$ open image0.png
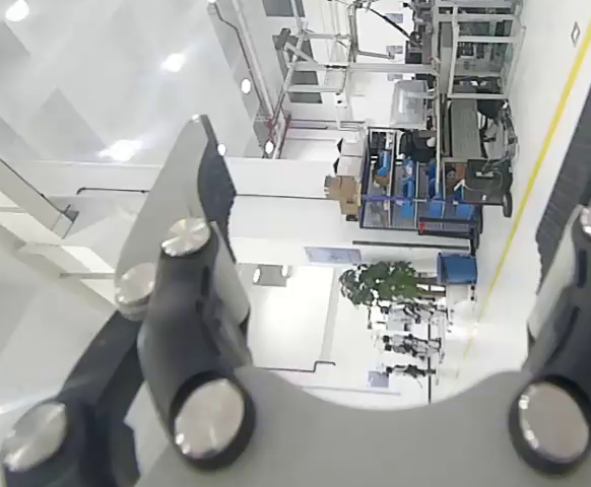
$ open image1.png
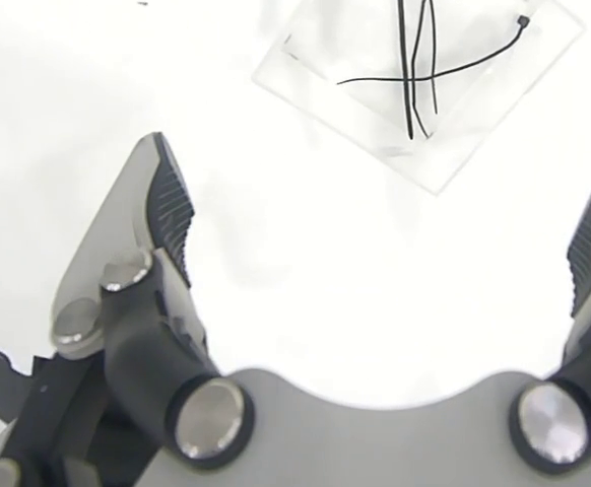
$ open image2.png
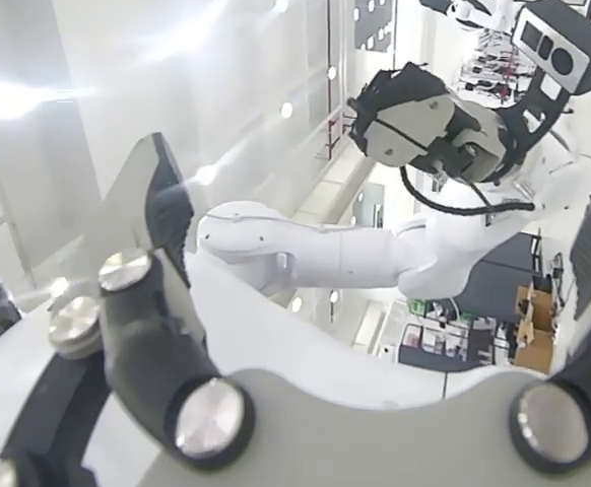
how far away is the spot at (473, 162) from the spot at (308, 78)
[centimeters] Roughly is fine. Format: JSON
{"estimate_cm": 774}
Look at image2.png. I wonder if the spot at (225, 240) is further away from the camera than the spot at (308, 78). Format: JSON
{"estimate": false}
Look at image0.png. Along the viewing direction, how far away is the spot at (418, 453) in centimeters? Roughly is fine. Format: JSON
{"estimate_cm": 7}
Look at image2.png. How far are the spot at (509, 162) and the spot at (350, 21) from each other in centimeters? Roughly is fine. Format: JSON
{"estimate_cm": 824}
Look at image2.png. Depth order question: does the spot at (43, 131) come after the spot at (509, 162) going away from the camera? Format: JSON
{"estimate": true}
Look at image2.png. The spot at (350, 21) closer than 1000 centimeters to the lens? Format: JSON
{"estimate": true}
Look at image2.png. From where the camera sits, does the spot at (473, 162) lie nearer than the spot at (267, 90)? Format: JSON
{"estimate": true}
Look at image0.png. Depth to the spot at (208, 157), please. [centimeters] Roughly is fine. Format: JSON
{"estimate_cm": 13}
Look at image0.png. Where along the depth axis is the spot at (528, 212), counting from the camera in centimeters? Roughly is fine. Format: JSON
{"estimate_cm": 350}
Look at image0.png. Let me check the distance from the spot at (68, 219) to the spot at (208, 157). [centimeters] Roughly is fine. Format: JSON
{"estimate_cm": 542}
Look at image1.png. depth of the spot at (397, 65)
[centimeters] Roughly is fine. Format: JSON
{"estimate_cm": 20}
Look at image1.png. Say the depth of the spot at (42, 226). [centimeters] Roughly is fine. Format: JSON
{"estimate_cm": 28}
